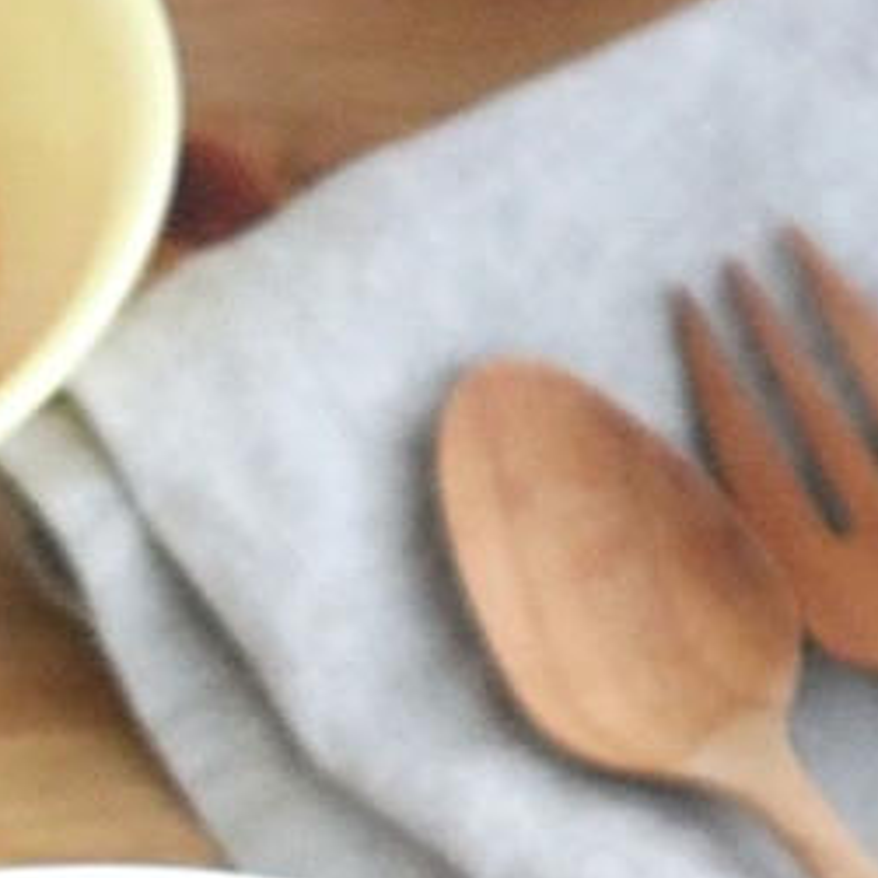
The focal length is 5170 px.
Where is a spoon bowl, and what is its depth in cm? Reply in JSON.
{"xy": [610, 571], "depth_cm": 56.9}
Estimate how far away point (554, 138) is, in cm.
60.7
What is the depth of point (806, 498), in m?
0.575
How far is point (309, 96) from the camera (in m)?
0.653
